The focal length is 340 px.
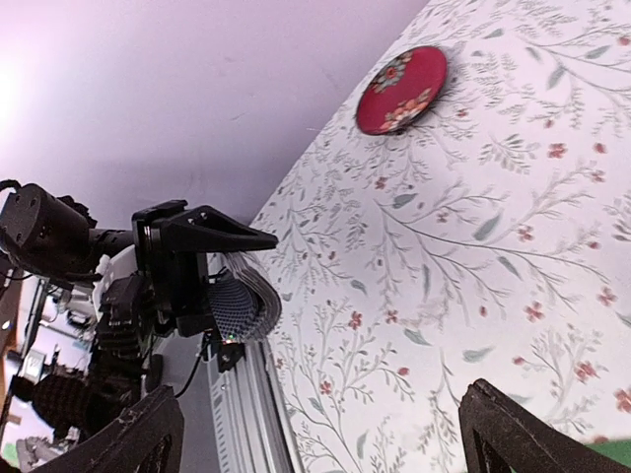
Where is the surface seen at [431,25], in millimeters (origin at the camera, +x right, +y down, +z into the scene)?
(182, -335, 445)

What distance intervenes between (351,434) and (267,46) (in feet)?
1.93

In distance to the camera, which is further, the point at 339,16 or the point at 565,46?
the point at 339,16

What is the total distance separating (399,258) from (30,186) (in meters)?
0.33

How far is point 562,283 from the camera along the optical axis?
189 mm

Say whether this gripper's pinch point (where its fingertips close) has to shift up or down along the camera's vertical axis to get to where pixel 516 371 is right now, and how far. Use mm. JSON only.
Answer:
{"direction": "down", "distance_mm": 42}

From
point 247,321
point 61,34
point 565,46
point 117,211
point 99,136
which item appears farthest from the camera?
point 117,211

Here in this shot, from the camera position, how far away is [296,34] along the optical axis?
528 mm

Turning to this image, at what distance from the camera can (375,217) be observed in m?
0.38

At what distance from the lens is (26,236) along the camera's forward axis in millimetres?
170

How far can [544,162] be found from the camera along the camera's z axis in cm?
23.3

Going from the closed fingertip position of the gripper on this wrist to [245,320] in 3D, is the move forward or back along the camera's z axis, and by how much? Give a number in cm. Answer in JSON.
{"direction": "forward", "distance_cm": 10.1}

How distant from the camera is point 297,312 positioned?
0.41 metres

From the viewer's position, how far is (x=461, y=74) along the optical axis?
35.1 centimetres

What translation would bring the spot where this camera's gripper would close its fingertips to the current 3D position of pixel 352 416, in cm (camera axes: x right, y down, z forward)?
(3.1, 11.6, 18.6)

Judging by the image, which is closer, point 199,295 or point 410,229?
point 199,295

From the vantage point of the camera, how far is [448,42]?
0.40 m

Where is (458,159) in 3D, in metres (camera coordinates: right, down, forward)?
(0.142, -0.076, 0.311)

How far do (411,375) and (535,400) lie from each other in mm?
108

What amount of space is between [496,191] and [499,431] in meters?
0.24

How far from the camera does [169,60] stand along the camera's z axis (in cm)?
49.0

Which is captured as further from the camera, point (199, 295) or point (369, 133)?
point (369, 133)

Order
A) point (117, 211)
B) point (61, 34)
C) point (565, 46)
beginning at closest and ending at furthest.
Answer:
point (565, 46) → point (61, 34) → point (117, 211)

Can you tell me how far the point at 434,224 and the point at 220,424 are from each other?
1.347ft

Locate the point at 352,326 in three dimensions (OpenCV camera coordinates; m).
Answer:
(0.035, 0.093, 0.331)

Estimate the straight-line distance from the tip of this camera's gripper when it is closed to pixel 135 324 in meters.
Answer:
0.12

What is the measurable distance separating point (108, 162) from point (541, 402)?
71.7 cm
